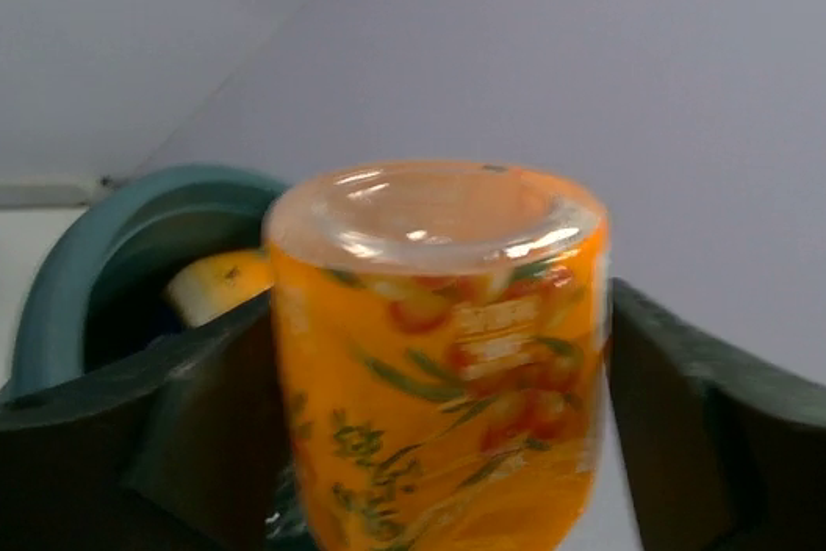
The distance separating the orange bottle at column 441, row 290 from the fingertips is 4.6 cm.
